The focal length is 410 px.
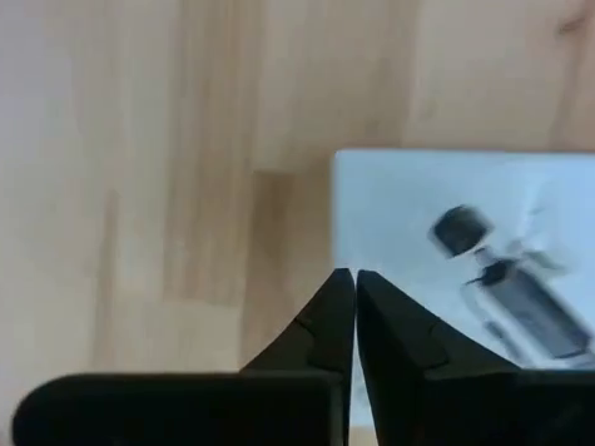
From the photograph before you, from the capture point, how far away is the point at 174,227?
13.6 centimetres

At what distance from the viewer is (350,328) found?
72 millimetres

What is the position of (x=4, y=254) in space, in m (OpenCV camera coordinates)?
(-0.102, 0.011, 0.148)

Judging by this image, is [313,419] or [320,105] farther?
[320,105]

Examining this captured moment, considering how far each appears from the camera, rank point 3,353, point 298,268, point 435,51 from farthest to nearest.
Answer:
point 3,353, point 298,268, point 435,51

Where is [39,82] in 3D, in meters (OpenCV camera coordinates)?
(-0.080, -0.044, 0.132)

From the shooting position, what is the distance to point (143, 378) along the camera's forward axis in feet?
0.121

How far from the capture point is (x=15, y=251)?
14.7cm

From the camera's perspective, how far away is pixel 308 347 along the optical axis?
65 mm

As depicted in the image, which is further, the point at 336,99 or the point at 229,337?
the point at 229,337

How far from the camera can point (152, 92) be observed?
127 mm

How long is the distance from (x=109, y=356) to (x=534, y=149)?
0.517ft

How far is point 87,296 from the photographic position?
0.481 feet

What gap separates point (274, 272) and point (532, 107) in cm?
9.2

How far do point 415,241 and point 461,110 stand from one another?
0.132ft

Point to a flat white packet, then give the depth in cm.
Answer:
[551, 259], 11.3 cm

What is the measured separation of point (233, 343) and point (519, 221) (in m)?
0.100

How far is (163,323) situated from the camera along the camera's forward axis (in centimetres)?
14.4
